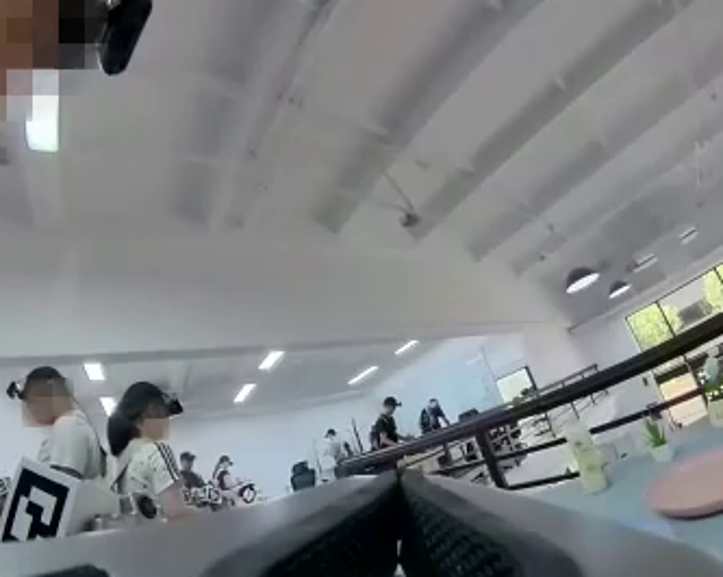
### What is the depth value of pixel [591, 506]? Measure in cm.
Approx. 54cm

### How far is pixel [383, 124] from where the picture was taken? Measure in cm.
Approx. 298cm

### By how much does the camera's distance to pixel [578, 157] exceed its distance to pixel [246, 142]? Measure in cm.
Approx. 153cm

